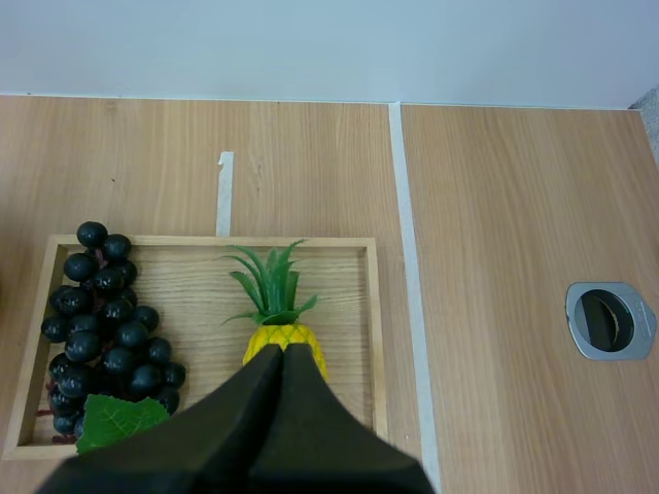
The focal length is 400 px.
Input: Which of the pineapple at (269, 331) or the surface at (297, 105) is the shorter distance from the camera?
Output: The pineapple at (269, 331) is nearer.
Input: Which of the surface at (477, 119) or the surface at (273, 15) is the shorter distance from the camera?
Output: The surface at (273, 15) is nearer.
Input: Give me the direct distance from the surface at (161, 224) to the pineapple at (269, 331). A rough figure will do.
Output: approx 15 cm
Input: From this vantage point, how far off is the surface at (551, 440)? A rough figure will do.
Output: 32 cm from the camera.
